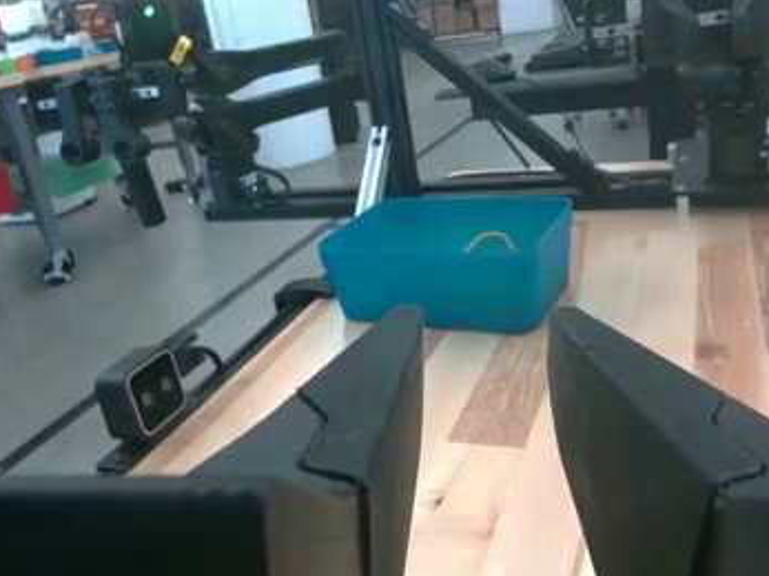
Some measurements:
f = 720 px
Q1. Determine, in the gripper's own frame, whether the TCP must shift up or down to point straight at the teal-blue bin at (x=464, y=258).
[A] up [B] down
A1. B

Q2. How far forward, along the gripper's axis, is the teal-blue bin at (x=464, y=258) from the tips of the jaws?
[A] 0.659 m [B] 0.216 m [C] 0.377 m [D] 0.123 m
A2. C

